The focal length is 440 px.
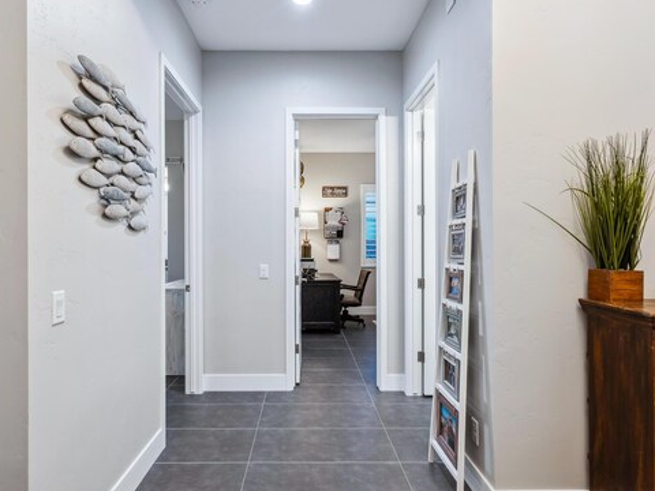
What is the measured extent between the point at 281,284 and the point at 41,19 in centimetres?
261

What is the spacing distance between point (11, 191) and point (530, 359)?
83.7 inches

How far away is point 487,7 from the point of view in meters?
2.03

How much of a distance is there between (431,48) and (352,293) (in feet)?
16.9

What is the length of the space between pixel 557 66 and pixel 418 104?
146 centimetres

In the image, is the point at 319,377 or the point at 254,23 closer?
the point at 254,23

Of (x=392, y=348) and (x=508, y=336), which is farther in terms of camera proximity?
(x=392, y=348)

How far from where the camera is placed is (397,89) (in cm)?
375

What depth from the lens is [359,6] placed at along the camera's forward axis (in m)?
3.00

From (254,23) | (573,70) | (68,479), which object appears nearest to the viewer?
(68,479)

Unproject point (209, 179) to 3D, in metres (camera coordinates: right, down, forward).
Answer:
(-1.00, -0.56, 3.66)

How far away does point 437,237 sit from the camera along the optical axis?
301cm

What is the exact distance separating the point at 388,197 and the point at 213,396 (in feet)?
7.21

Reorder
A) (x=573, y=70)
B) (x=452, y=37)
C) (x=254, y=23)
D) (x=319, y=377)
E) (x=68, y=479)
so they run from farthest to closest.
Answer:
(x=319, y=377) > (x=254, y=23) > (x=452, y=37) > (x=573, y=70) > (x=68, y=479)

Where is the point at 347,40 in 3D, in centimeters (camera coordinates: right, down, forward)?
(15, -164, 349)

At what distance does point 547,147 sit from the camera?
201cm

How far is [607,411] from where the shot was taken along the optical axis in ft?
6.06

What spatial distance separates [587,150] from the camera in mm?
2023

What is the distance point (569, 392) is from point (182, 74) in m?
3.00

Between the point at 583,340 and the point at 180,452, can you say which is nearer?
the point at 583,340

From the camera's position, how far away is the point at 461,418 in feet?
7.04

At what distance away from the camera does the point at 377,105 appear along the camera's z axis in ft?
12.3

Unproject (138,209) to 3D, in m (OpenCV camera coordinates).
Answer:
(-0.96, -0.18, 2.17)
